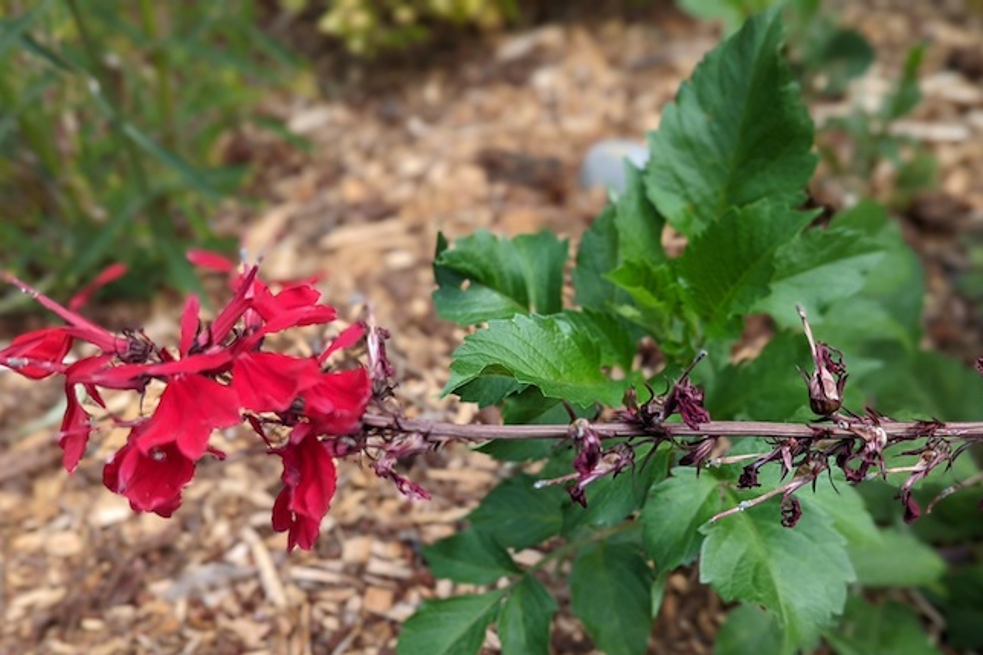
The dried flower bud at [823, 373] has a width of 0.012 meters.
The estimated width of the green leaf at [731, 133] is 0.056 meters.
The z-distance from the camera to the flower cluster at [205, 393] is 0.449 meters.
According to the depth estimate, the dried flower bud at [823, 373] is 0.462 meters from the camera.
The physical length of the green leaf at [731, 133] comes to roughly 0.085 meters.
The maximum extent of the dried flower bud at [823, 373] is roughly 0.032 meters.
